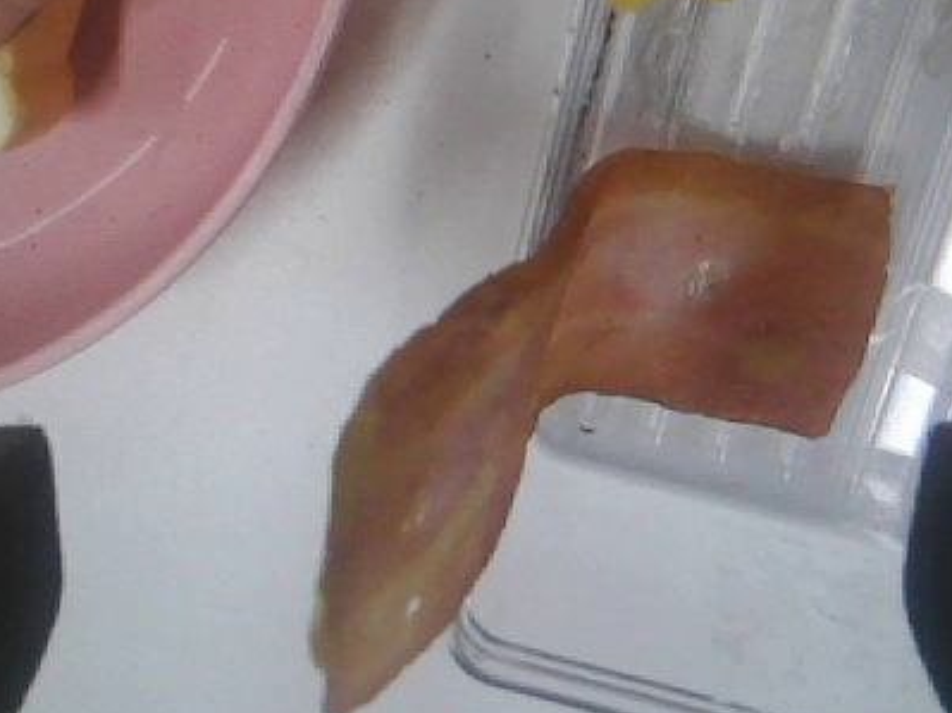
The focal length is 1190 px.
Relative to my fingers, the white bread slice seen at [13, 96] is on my left.
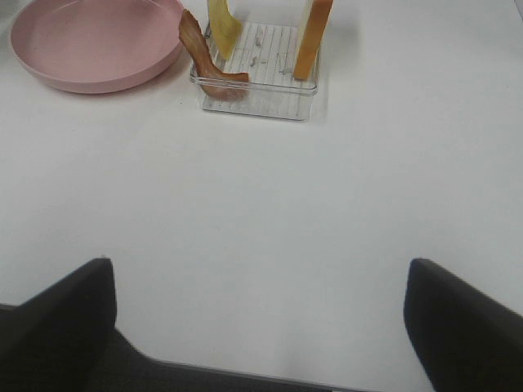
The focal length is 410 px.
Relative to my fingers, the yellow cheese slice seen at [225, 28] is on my left.
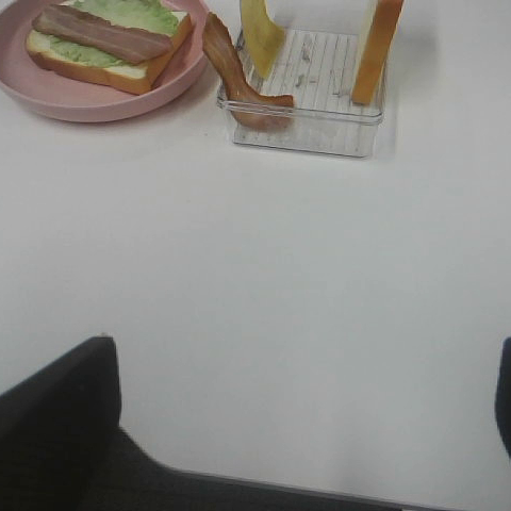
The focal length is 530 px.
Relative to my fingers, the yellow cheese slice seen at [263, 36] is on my left.
